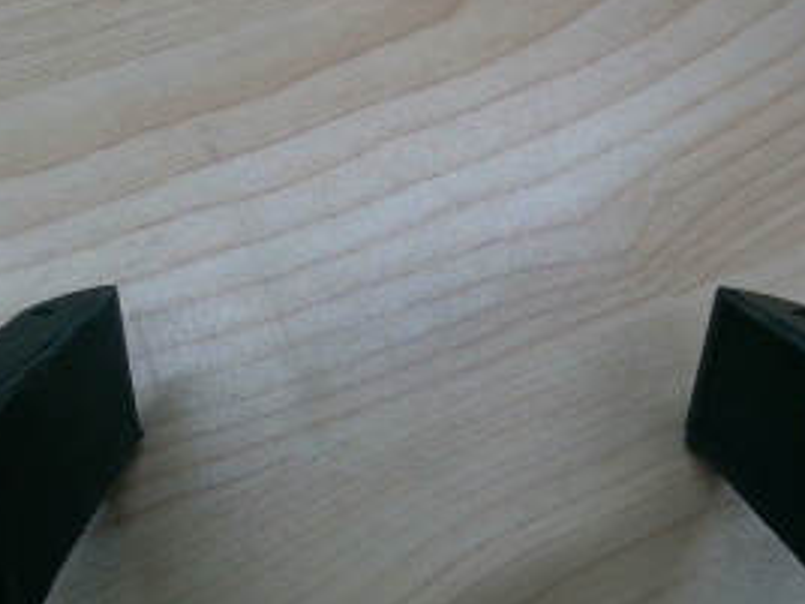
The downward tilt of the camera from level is 63°.
